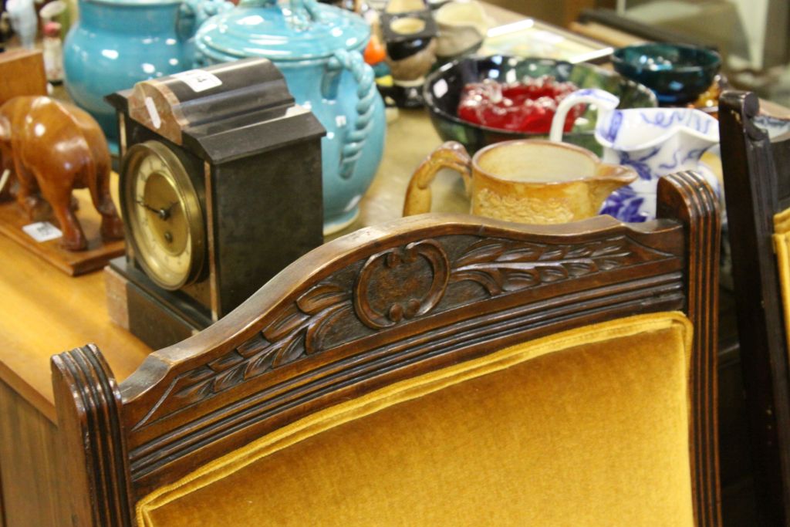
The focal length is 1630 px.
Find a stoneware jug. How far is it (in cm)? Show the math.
Pixel: (521, 180)
Endpoints: (410, 180), (633, 180)
Span in the image = 633 - 410 = 223 px
True span ~ 18.6 cm
Distance = focal length * true span / span in the image = 1630 * 18.6 / 223 = 136.0 cm
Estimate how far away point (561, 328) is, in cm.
115.9
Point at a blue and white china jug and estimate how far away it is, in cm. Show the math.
Pixel: (644, 146)
Endpoints: (555, 116), (718, 182)
Span in the image = sqrt((718 - 555)**2 + (182 - 116)**2) = 176 px
True span ~ 15.8 cm
Distance = focal length * true span / span in the image = 1630 * 15.8 / 176 = 146.3 cm
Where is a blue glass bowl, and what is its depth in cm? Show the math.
Pixel: (669, 69)
Endpoints: (612, 61), (715, 76)
Span in the image = sqrt((715 - 612)**2 + (76 - 61)**2) = 104 px
True span ~ 11.6 cm
Distance = focal length * true span / span in the image = 1630 * 11.6 / 104 = 181.8 cm
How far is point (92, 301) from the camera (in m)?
1.533
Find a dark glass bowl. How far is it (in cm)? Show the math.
Pixel: (514, 71)
Endpoints: (424, 98), (652, 92)
Span in the image = sqrt((652 - 424)**2 + (98 - 92)**2) = 228 px
True span ~ 24.8 cm
Distance = focal length * true span / span in the image = 1630 * 24.8 / 228 = 177.3 cm
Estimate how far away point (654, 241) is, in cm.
118.1
